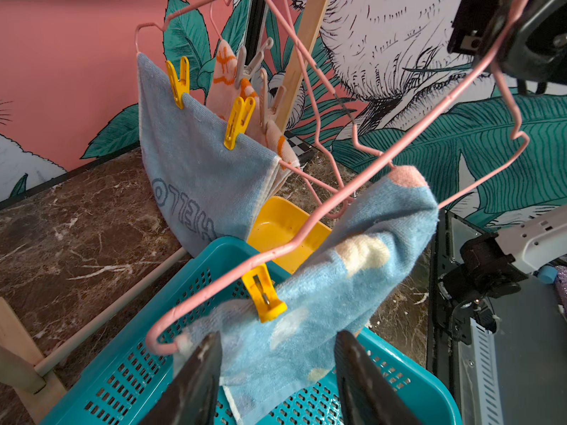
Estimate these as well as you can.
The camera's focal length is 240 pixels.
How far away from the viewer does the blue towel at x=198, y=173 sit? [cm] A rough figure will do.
33 cm.
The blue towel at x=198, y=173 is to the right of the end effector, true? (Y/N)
N
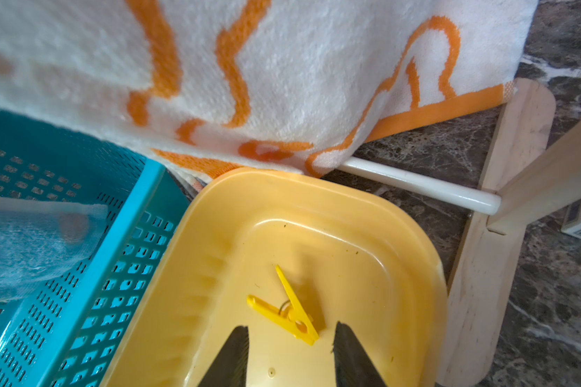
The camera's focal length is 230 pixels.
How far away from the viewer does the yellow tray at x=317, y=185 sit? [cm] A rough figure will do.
15 cm.
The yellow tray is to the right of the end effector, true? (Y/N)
Y
